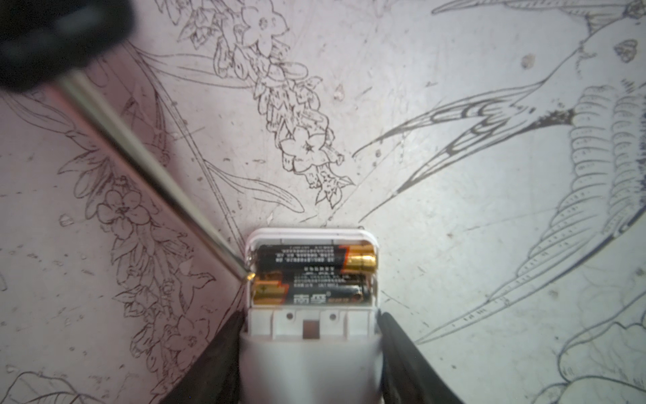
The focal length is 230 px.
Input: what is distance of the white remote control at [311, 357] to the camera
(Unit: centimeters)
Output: Close to 7.7 centimeters.
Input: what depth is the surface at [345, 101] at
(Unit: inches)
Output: It's roughly 3.7 inches from the lens.
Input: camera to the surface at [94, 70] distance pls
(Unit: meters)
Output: I'd estimate 0.099 meters.
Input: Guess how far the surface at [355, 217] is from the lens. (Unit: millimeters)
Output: Maybe 96 millimeters.
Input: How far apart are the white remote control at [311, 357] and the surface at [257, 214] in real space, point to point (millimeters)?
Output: About 54 millimeters, straight-line.
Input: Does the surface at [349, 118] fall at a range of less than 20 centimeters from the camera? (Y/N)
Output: Y
